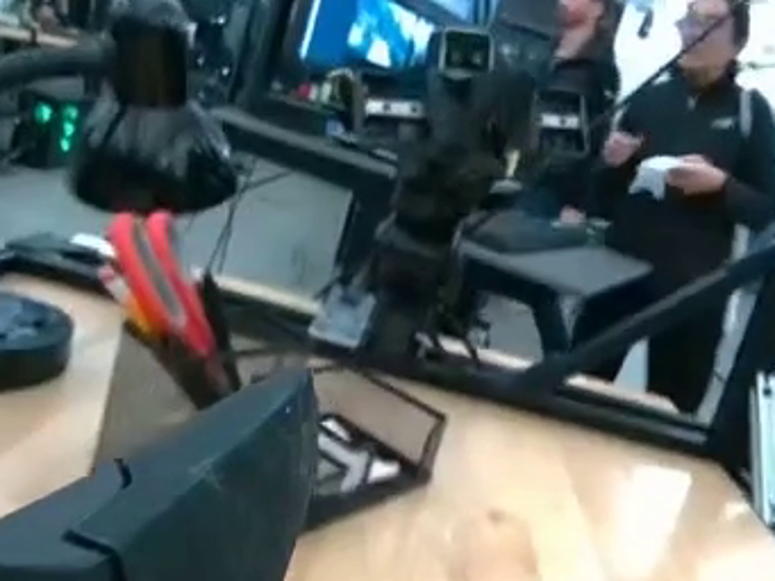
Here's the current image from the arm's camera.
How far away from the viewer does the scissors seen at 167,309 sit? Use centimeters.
about 39.6 centimeters
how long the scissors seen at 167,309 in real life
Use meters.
about 0.075 meters
